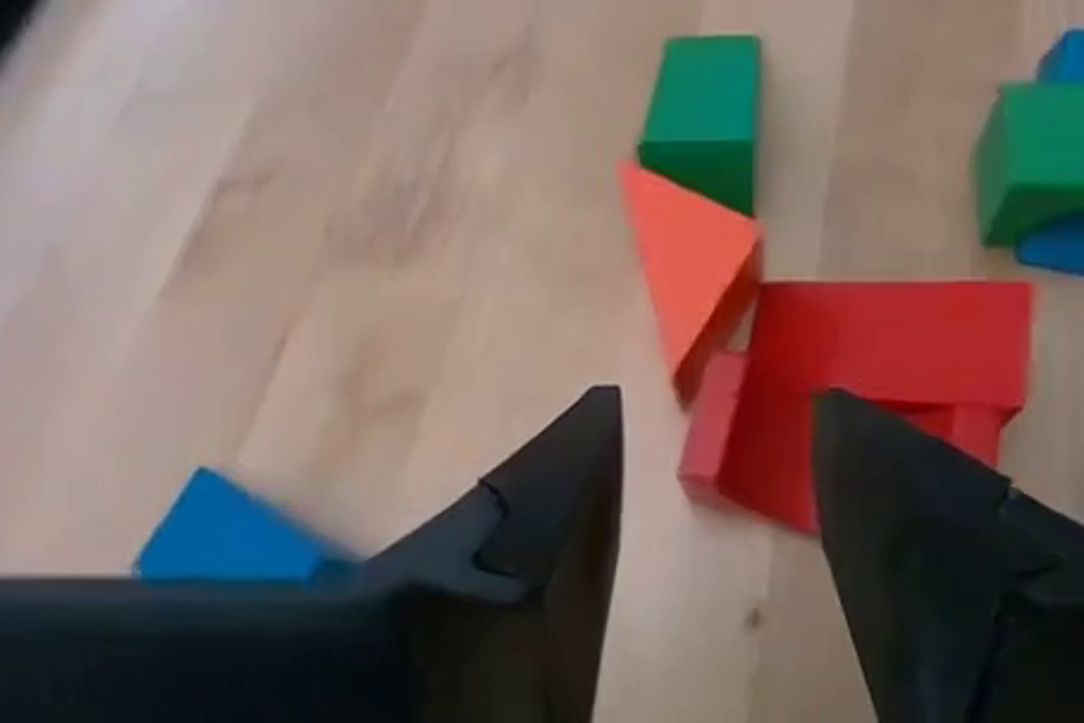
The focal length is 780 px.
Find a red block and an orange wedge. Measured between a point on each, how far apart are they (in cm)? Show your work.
Red block: at (877, 380), depth ≈ 17.4 cm
Orange wedge: at (688, 256), depth ≈ 17.6 cm
Difference across the image ≈ 5.1 cm
Depth difference = 17.6 − 17.4 = 0.2 cm
Total distance = √(difference across the image² + depth difference²) = √(5.1² + 0.2²) = 5.1 cm
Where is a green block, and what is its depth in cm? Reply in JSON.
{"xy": [705, 110], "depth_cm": 20.3}
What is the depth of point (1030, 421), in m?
0.18
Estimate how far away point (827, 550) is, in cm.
9.8
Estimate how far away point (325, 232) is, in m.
0.23
